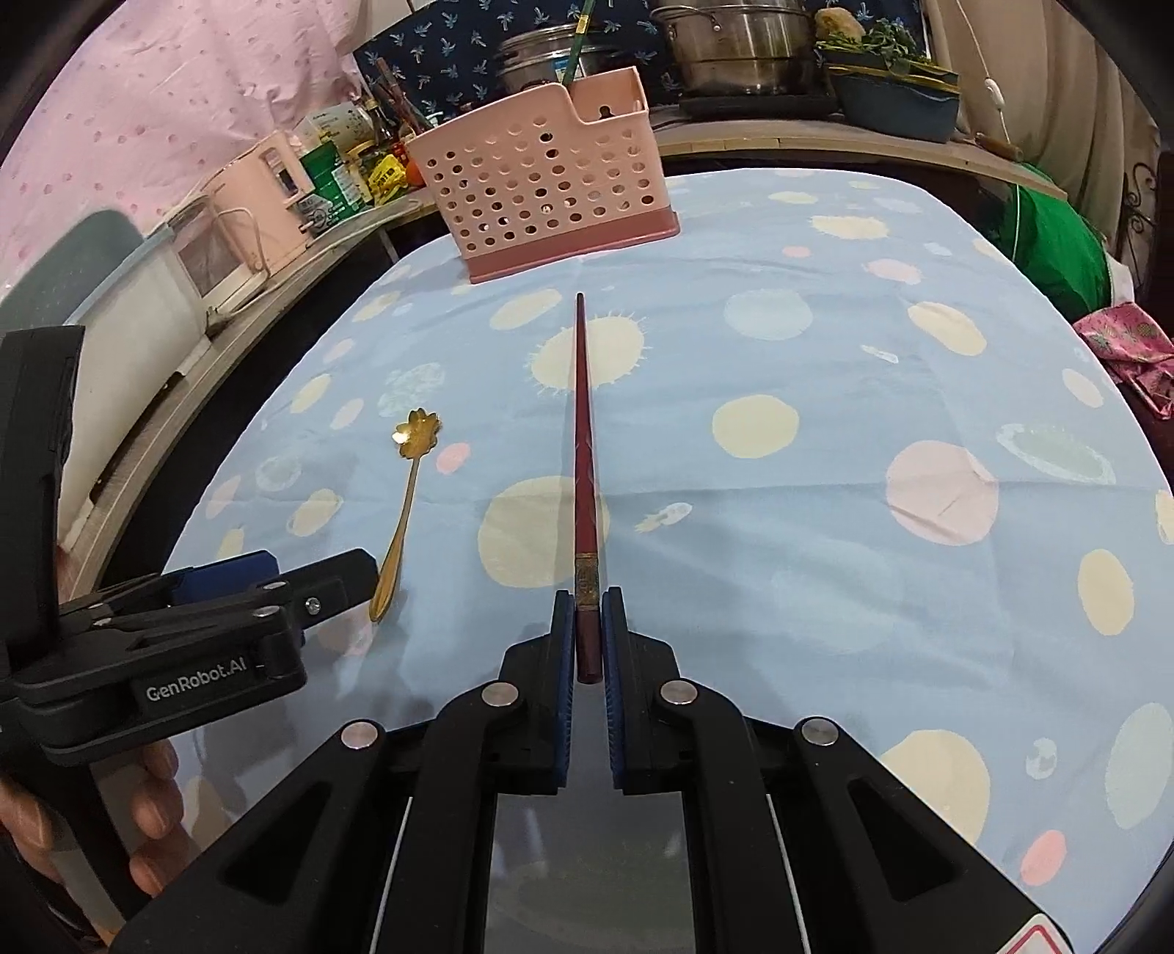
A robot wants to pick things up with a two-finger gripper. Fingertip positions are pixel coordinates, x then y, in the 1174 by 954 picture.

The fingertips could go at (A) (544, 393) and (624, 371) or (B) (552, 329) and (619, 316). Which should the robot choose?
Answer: A

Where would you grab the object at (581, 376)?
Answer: [[558, 374], [608, 360]]

